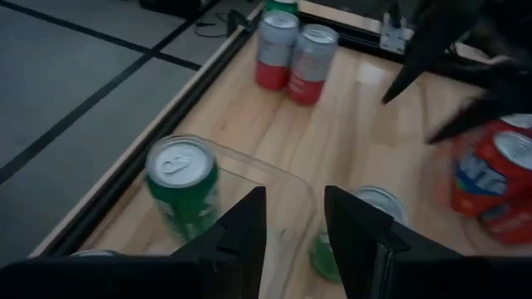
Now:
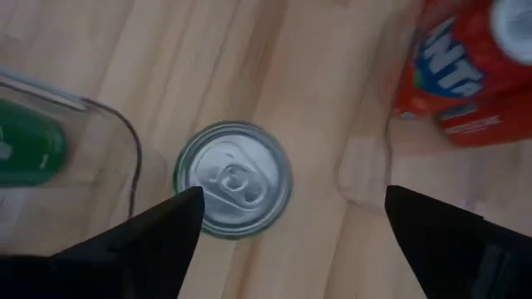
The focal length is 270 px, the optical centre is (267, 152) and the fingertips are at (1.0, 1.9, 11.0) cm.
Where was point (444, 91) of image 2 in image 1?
[482, 190]
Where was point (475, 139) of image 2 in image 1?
[519, 234]
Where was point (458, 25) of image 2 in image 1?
[478, 151]
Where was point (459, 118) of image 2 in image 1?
[499, 218]
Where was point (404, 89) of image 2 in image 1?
[452, 194]
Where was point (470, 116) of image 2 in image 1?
[506, 215]
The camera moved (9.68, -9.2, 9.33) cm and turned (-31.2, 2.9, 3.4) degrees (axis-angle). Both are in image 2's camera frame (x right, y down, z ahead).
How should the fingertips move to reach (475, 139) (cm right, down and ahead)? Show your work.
In image 1: (519, 234)
Lens distortion: small
With the camera's turn undone = (519, 234) rotated by (31.2, -2.9, -3.4) degrees = (495, 69)
Disparity in y = 69 − 139 = -70 px
Pixels from centre = 69 − 152 = -83 px
Depth = (focal length × move down − pixels from centre × move ahead) / disparity = (270 × (-9.2) − (-83) × 9.33) / (-70) = (-2484 − (-774.39)) / (-70) = -1709.61 / (-70) = 24.4 cm
Right of the camera ≈ 19.0 cm
Down from the camera ≈ -1.2 cm
Offset = (right, down, depth) − fingertips = (19.0, -1.2, 24.4) − (1.0, 1.9, 11.0) = (18.0, -3.1, 13.4) cm
Between the fingers? no
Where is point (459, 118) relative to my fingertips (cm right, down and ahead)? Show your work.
In image 1: (499, 218)
Lens distortion: small
With the camera's turn undone = (499, 218) rotated by (31.2, -2.9, -3.4) degrees = (482, 54)
Disparity in y = 54 − 118 = -64 px
Pixels from centre = 54 − 152 = -98 px
Depth = (focal length × move down − pixels from centre × move ahead) / disparity = (270 × (-9.2) − (-98) × 9.33) / (-64) = (-2484 − (-914.34)) / (-64) = -1569.66 / (-64) = 24.5 cm
Right of the camera ≈ 17.6 cm
Down from the camera ≈ -3.1 cm
Offset = (right, down, depth) − fingertips = (17.6, -3.1, 24.5) − (1.0, 1.9, 11.0) = (16.6, -5.0, 13.5) cm
Between the fingers? no
